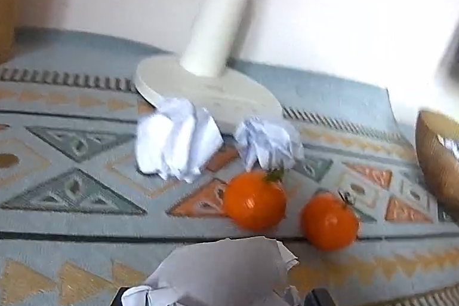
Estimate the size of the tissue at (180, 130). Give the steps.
Real span ≈ 5.2 cm
Endpoints: (174, 177), (185, 99)
Apparent span = √((185 − 174)² + (177 − 99)²) = 79 px
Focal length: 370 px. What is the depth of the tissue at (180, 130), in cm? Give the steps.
Depth = focal length × real span ÷ apparent span = 370 × 5.2 ÷ 79 = 24.4 cm
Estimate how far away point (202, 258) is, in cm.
10.1
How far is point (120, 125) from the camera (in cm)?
27.7
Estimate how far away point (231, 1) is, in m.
0.327
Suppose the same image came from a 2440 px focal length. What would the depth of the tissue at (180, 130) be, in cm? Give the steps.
Depth = focal length × real span ÷ apparent span = 2440 × 5.2 ÷ 79 = 160.6 cm
